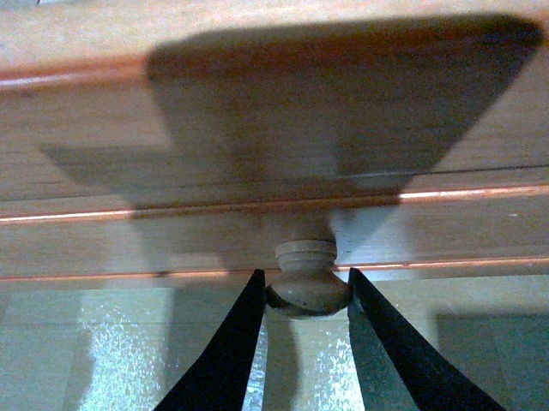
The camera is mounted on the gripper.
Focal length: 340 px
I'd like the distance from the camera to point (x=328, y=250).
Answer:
92 mm.
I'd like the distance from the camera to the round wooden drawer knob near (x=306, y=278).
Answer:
87 mm.
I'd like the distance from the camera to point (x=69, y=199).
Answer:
76 mm.
